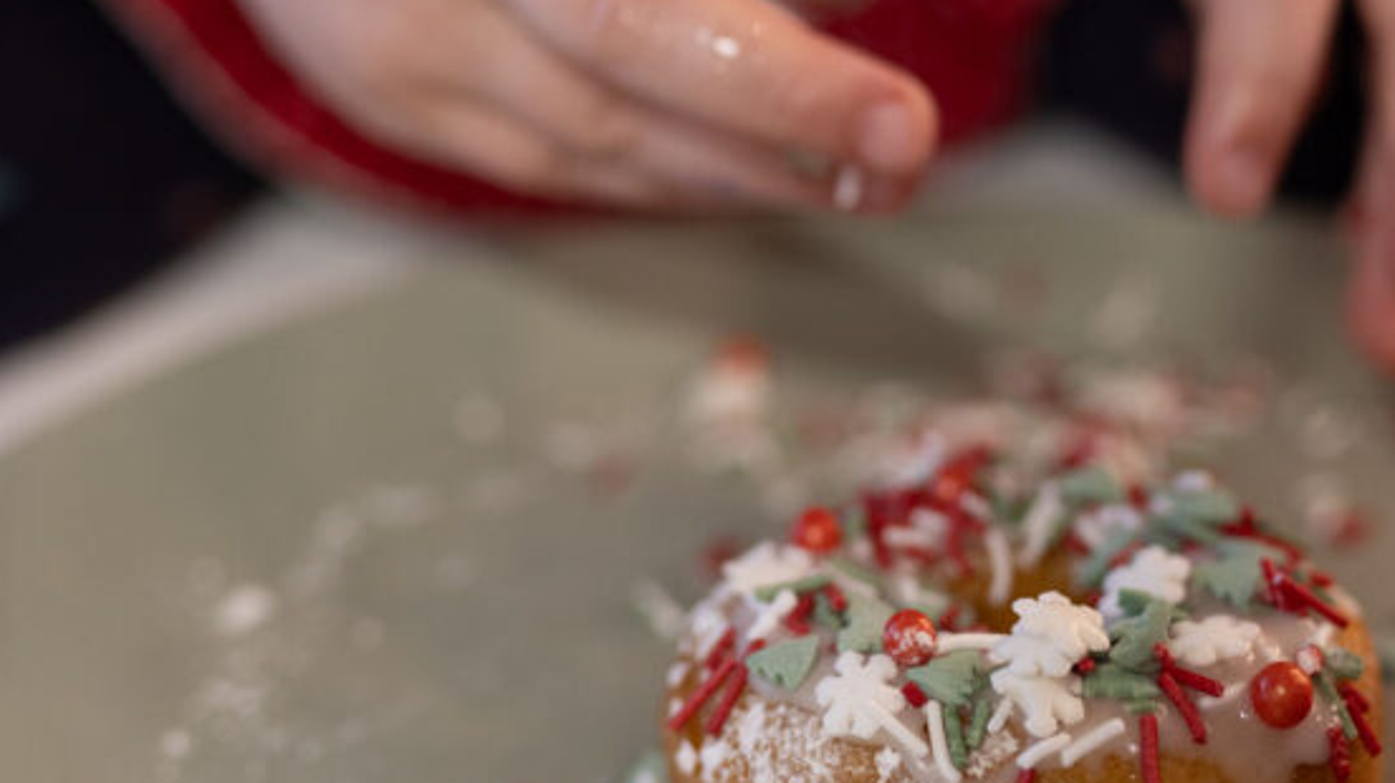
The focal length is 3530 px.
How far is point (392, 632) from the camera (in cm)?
41.6
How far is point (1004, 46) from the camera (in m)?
0.54
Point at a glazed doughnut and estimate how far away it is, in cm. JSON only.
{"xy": [1024, 726], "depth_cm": 36.0}
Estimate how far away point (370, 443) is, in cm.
45.5
